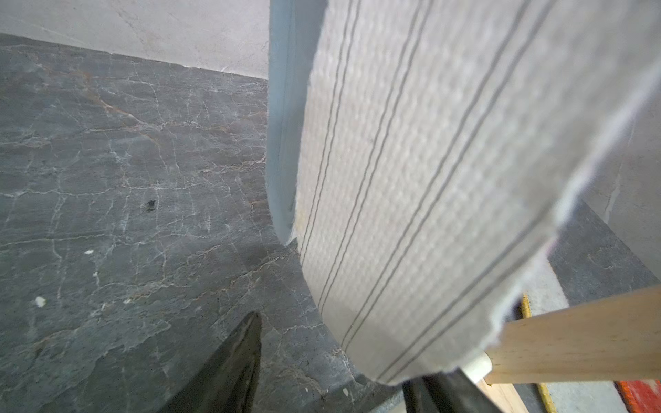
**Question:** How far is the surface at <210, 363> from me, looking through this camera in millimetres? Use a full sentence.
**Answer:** Looking through the camera, the surface at <210, 363> is about 66 millimeters away.

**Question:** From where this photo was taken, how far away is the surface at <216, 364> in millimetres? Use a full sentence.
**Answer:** The depth of the surface at <216, 364> is 65 millimeters.

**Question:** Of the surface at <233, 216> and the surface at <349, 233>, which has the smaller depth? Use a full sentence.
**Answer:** In the depth comparison of the surface at <233, 216> and the surface at <349, 233>, the closer one is the surface at <349, 233>.

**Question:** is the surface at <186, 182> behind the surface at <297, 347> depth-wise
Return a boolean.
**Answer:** true

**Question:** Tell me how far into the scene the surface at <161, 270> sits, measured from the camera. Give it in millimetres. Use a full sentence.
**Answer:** From where the picture was taken, the surface at <161, 270> is about 138 millimeters away.

